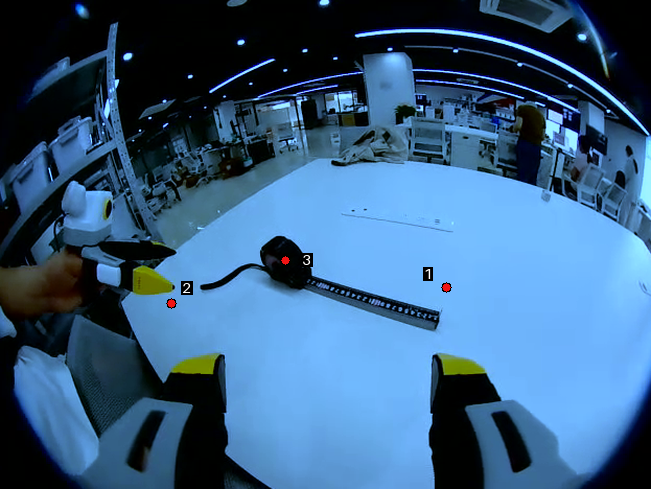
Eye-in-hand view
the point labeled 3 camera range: 367 millimeters
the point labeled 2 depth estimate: 407 millimeters
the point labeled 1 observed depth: 338 millimeters
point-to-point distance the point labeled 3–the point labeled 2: 309 millimeters
